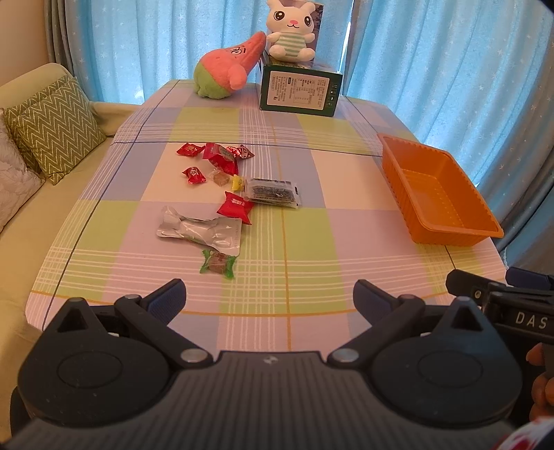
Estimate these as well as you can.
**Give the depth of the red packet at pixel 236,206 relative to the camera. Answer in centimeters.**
35.1 cm.

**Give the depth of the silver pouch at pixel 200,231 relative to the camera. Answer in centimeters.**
32.3 cm.

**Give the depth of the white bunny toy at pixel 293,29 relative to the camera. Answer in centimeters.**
51.3 cm.

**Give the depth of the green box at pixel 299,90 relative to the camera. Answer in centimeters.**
60.2 cm.

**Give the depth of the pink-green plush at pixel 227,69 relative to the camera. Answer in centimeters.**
59.5 cm.

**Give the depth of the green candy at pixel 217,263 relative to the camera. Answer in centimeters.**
30.1 cm.

